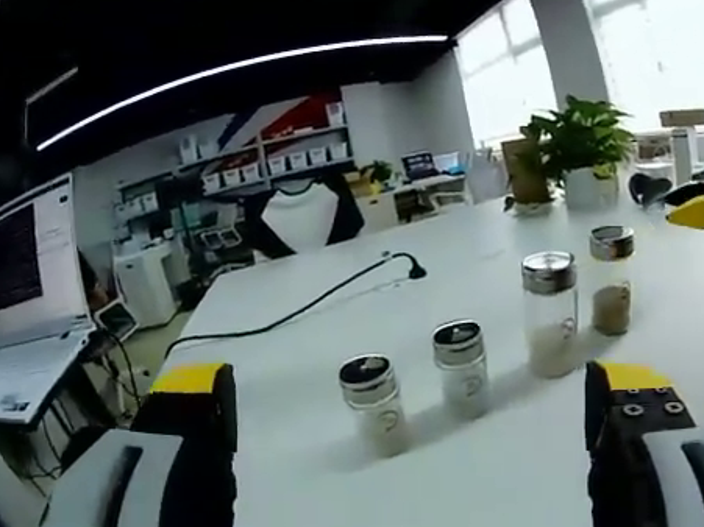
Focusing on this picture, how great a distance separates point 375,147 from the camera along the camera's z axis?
5.133m

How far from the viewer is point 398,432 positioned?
250 mm

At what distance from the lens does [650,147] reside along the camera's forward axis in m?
1.198

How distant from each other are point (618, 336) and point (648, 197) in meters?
0.662

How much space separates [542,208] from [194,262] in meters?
3.939

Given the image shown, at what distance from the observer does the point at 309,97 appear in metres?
4.947

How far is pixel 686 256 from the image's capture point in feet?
1.137

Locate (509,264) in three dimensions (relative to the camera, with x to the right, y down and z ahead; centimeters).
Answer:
(31.3, 0.7, 60.3)

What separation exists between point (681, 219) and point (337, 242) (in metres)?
1.169

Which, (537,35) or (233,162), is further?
(233,162)

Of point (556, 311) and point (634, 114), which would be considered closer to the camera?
point (556, 311)

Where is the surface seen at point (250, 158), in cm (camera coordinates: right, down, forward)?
(-168.2, -162.3, 491.4)

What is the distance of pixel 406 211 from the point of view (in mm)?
4040

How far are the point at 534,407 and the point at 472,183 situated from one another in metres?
1.677

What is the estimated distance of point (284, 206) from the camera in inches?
51.04

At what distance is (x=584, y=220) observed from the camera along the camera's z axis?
2.344 ft

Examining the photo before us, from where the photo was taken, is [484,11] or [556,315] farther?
[484,11]

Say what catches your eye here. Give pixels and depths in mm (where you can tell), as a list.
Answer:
- potted plant (575, 141): 758 mm
- white table (372, 523)
- taller bottle (548, 312): 256 mm
- black cable (314, 304)
- small bottle (459, 367): 252 mm
- laptop (21, 265)
